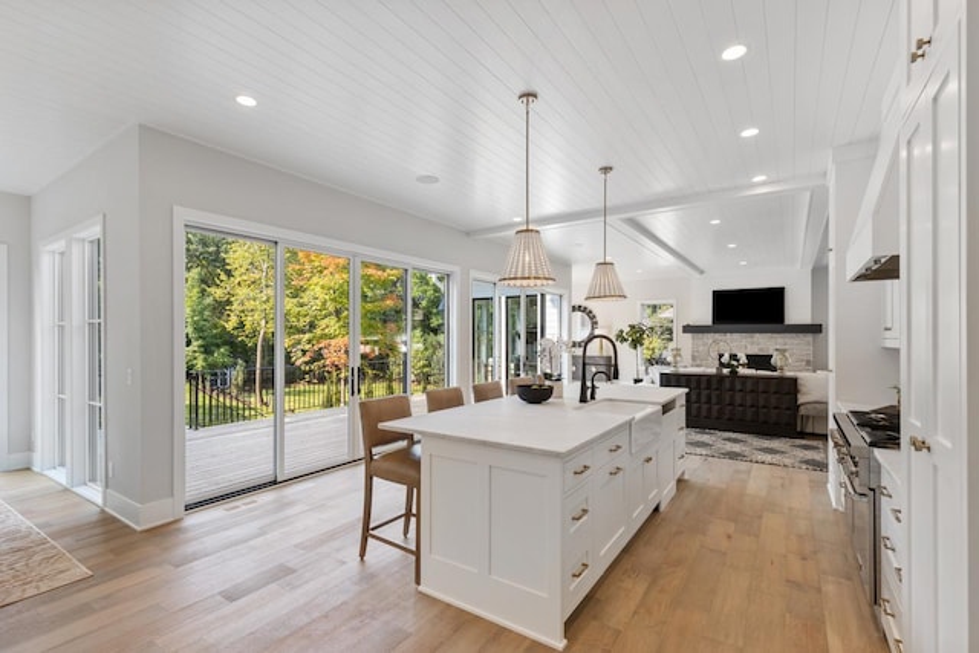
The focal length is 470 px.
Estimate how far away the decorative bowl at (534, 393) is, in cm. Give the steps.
Edges: (516, 393), (552, 393)
Actual size: about 24.8 cm
Apparent size = 552 - 516 = 36 px
Depth = focal length * actual size / apparent size = 470 * 24.8 / 36 = 323.8 cm
